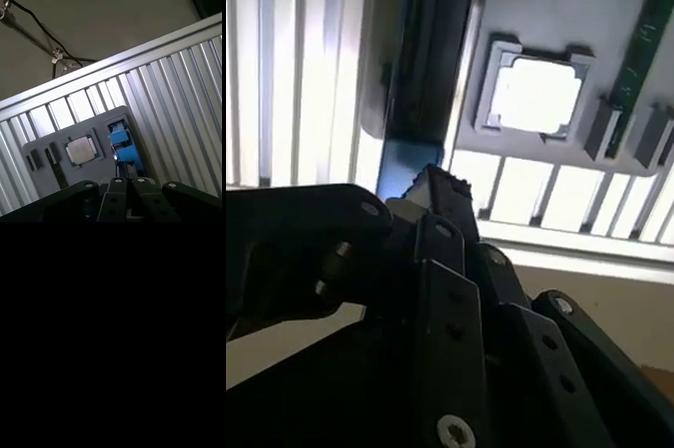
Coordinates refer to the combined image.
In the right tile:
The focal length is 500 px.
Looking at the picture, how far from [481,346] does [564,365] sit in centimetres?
1.7

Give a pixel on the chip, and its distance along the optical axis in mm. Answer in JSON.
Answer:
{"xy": [537, 94], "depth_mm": 295}

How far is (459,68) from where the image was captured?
0.507 ft

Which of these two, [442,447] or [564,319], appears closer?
[442,447]

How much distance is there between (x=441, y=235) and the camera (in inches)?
4.62

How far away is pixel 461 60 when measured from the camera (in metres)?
0.153

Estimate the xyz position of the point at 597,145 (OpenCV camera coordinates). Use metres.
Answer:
(0.091, -0.049, 0.311)

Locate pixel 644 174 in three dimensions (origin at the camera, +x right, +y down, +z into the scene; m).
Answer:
(0.132, -0.034, 0.342)

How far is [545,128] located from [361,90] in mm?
117

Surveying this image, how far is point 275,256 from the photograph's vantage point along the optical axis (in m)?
0.091

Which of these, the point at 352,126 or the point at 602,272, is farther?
the point at 602,272

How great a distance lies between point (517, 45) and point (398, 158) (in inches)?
6.06

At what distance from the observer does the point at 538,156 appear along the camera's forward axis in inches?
13.02

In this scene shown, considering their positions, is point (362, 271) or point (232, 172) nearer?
point (362, 271)

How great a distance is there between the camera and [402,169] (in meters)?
0.166

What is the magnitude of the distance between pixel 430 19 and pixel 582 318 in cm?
9.5

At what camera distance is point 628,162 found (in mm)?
335

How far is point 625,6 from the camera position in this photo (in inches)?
11.18
